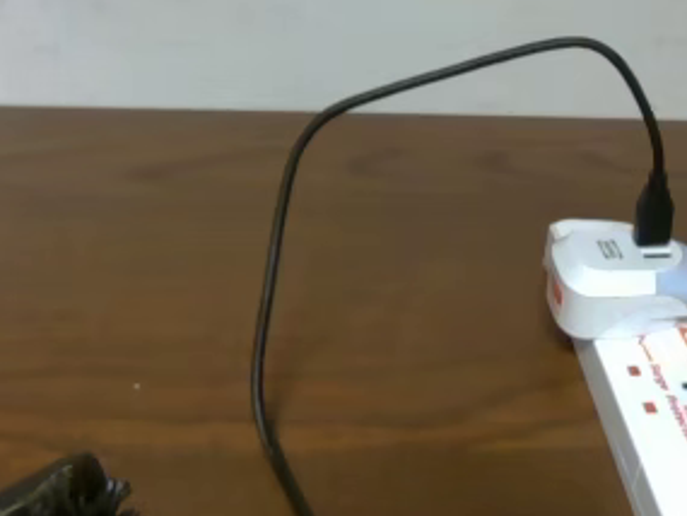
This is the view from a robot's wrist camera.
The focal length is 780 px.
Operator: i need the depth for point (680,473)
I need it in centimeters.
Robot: ~26.6 centimeters
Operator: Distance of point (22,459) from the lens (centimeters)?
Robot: ~32.7 centimeters
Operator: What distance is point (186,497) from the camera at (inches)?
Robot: ~12.0 inches
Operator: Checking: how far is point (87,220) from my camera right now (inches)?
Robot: ~18.7 inches
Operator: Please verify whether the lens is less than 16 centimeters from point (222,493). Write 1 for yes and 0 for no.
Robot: 0
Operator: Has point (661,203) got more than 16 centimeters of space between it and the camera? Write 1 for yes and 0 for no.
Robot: 1
